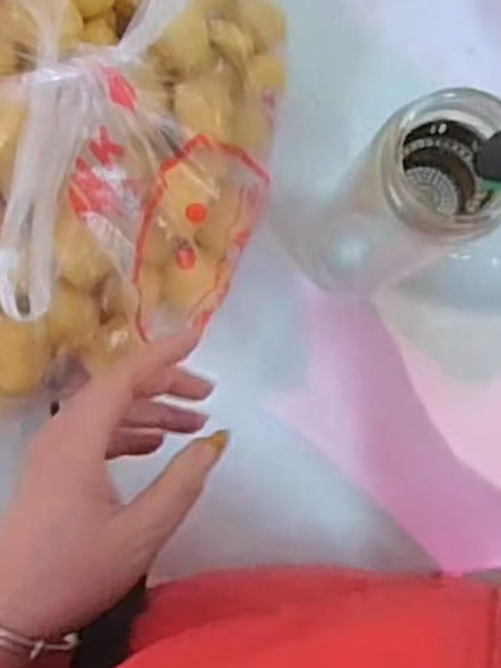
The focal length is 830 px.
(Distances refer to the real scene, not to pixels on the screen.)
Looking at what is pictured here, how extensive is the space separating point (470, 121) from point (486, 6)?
230 mm

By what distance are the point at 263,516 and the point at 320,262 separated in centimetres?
15.7

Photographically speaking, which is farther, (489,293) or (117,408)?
(489,293)

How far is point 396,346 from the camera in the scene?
51.7 cm

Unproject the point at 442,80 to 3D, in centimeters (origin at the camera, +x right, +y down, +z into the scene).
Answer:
(12.0, -15.9, 53.6)

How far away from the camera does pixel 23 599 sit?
33.6 centimetres

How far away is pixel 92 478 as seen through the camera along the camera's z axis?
0.350 meters

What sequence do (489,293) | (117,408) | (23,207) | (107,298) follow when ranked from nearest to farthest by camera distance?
(117,408) → (23,207) → (107,298) → (489,293)

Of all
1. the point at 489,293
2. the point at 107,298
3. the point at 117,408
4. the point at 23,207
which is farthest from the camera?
the point at 489,293

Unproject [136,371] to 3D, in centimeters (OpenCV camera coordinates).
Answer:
(-5.1, 1.7, 36.7)

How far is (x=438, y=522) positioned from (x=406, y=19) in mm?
316

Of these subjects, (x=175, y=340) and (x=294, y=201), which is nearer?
(x=175, y=340)

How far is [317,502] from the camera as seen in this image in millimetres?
498

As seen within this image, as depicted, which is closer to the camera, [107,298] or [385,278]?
[107,298]

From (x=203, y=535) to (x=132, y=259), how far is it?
170 mm

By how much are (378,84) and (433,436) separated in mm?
222

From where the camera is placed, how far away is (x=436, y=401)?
1.706ft

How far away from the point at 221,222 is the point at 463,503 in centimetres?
22.9

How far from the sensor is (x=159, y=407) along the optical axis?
0.423 m

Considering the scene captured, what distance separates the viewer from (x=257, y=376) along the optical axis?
1.666 ft

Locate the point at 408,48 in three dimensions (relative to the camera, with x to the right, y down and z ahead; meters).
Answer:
(0.099, -0.180, 0.535)

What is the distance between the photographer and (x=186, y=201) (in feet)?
1.447

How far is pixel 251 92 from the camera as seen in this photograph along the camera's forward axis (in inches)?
18.61
